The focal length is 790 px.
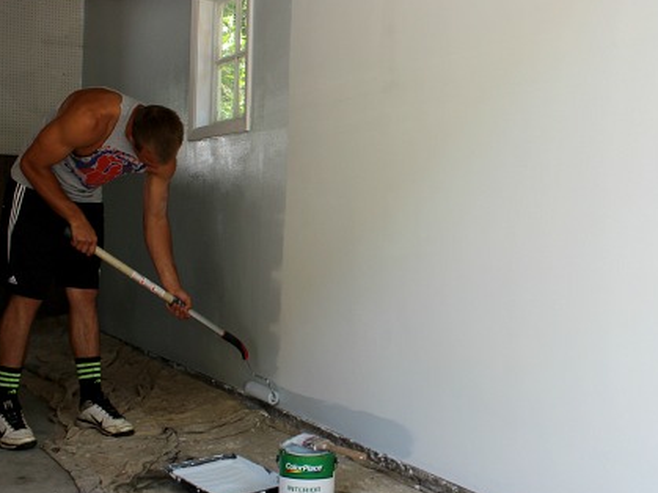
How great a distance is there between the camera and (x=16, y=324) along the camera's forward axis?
3018mm

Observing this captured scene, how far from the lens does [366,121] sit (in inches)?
102

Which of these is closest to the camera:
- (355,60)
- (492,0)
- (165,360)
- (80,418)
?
(492,0)

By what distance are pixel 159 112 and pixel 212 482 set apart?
4.07 ft

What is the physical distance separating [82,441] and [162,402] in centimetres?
58

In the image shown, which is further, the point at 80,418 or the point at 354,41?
the point at 80,418

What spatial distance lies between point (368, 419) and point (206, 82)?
211cm

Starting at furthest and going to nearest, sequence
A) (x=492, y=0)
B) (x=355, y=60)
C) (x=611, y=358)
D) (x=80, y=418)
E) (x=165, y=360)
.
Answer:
(x=165, y=360)
(x=80, y=418)
(x=355, y=60)
(x=492, y=0)
(x=611, y=358)

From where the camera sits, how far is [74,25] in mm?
6217

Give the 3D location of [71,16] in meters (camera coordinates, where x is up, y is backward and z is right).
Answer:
(1.76, -6.21, -1.97)

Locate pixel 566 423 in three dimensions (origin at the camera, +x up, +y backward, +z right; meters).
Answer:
(-0.43, -1.87, 0.57)

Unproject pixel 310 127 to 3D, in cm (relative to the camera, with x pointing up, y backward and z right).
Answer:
(44, -292, -7)

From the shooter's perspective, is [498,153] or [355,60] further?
[355,60]

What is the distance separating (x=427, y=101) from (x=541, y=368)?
851 millimetres

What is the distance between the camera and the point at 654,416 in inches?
65.4

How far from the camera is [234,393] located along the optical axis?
3482 millimetres

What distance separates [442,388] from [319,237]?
0.82 metres

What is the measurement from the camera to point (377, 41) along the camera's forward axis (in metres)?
2.53

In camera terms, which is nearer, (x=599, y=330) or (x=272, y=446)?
(x=599, y=330)

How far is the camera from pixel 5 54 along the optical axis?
6022mm

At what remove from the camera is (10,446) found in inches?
112

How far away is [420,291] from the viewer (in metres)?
2.36

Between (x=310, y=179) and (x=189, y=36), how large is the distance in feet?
5.13
